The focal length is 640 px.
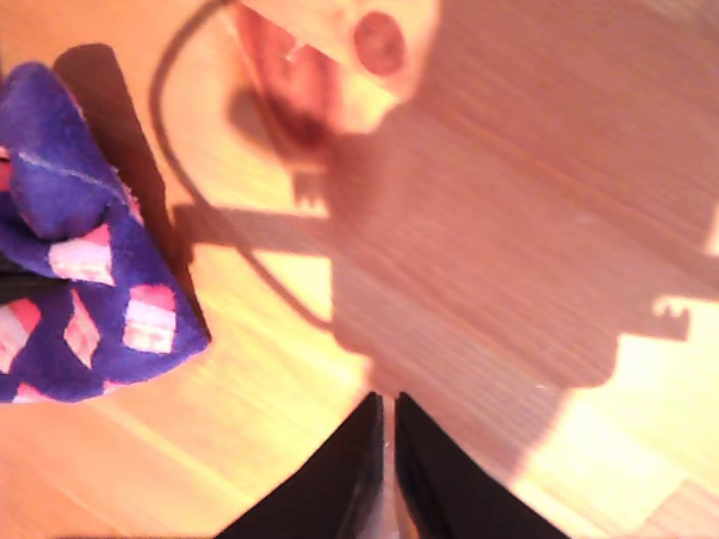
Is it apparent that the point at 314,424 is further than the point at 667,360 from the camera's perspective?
Yes

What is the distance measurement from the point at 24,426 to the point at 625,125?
0.728ft

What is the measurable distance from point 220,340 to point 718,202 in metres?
0.145

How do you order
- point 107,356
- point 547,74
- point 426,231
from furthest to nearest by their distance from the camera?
point 107,356, point 426,231, point 547,74

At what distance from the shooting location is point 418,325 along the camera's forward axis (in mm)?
183

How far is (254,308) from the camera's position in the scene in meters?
0.198

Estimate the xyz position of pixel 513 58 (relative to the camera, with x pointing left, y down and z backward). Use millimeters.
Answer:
(-37, -51, -154)

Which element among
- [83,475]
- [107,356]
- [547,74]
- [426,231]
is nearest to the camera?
[547,74]

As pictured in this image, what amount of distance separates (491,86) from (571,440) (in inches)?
3.93

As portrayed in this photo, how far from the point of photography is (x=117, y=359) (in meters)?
0.197

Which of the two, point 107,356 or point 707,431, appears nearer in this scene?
point 707,431

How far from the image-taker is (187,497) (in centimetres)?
22.3

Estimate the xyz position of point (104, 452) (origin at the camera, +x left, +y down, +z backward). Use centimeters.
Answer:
(9.0, 6.5, -22.8)

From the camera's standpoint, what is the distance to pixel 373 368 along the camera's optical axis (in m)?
0.191

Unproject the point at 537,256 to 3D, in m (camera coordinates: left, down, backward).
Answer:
(-0.047, -0.003, -0.166)

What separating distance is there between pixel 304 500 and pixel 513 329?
100mm

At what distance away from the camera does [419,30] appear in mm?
160

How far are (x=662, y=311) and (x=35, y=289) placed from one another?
0.178 metres

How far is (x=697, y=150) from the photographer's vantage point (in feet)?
0.485

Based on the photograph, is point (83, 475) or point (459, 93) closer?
point (459, 93)

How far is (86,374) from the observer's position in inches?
8.05

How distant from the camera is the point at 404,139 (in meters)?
0.170

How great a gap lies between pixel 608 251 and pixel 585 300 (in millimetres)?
14
